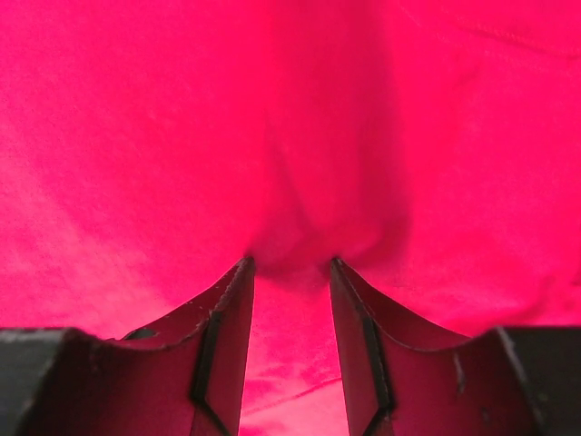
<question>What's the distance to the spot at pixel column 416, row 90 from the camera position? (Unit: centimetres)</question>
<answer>The estimated depth of the spot at pixel column 416, row 90 from the camera is 12.2 cm.</answer>
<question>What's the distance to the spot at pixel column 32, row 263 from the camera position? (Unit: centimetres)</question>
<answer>The estimated depth of the spot at pixel column 32, row 263 from the camera is 15.3 cm.</answer>
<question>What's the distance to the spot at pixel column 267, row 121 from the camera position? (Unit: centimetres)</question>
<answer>The estimated depth of the spot at pixel column 267, row 121 from the camera is 12.8 cm.</answer>
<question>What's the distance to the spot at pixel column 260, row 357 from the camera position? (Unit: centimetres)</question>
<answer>The estimated depth of the spot at pixel column 260, row 357 from the camera is 16.7 cm.</answer>
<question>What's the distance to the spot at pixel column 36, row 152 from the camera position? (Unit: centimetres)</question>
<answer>The estimated depth of the spot at pixel column 36, row 152 from the camera is 13.5 cm.</answer>
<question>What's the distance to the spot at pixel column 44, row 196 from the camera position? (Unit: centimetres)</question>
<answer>The estimated depth of the spot at pixel column 44, row 196 from the camera is 14.1 cm.</answer>
